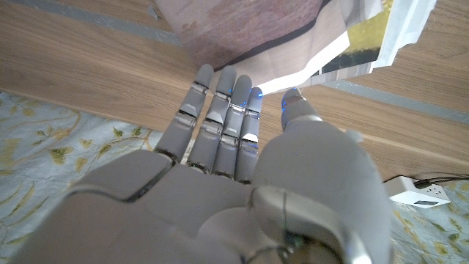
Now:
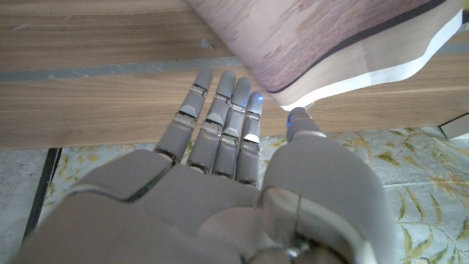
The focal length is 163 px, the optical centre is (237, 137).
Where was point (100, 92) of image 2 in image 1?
[48, 32]
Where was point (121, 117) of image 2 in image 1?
[67, 71]
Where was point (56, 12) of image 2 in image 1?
out of view
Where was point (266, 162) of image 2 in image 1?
hidden
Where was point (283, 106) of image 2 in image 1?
hidden
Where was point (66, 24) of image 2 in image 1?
out of view
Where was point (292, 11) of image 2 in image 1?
out of view
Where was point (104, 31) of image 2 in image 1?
out of view
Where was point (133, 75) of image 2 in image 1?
[82, 23]
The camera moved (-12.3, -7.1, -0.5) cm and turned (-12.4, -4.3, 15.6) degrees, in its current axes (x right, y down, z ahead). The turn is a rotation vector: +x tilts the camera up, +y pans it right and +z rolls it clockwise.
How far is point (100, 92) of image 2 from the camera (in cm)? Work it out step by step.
Match in image 1: (48, 32)
Lens distortion: small, but non-square pixels can throw off triangulation
Depth by eye ≈ 30.4 cm
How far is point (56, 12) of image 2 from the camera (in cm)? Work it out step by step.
Match in image 1: out of view, so can't triangulate
Depth by eye ≈ 18.8 cm
